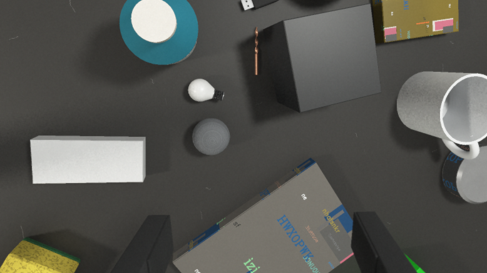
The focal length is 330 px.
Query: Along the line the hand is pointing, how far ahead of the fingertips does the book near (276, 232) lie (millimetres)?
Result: It's 234 millimetres.
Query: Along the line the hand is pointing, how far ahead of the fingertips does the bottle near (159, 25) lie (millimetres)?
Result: It's 119 millimetres.
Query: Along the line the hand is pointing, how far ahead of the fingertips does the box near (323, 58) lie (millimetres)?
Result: It's 195 millimetres.
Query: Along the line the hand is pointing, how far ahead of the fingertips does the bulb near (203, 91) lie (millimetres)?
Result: It's 234 millimetres.
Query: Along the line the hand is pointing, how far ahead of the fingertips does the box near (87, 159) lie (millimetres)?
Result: It's 204 millimetres.
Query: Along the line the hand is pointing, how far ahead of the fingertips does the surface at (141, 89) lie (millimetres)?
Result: It's 246 millimetres.
